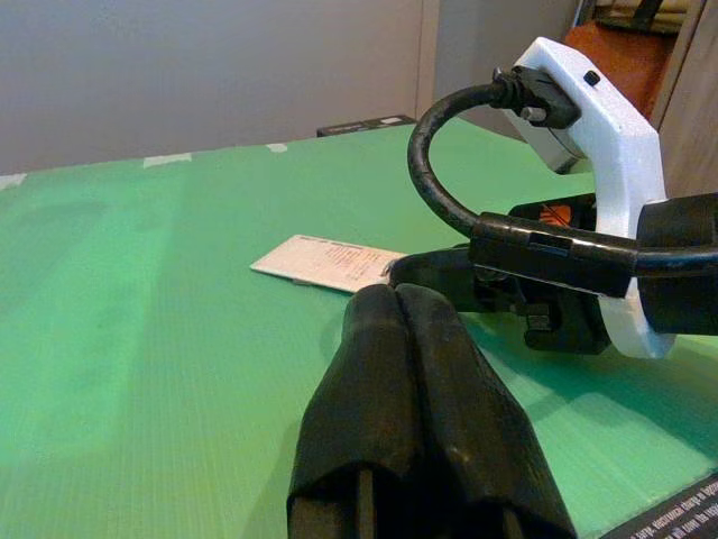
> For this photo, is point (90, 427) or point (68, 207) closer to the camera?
Point (90, 427).
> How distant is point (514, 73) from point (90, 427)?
207 mm.
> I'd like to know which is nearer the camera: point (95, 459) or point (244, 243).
Point (95, 459).
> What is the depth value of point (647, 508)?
160 mm.
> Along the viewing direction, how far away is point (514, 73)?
145 mm.
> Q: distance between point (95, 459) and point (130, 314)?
89 mm.
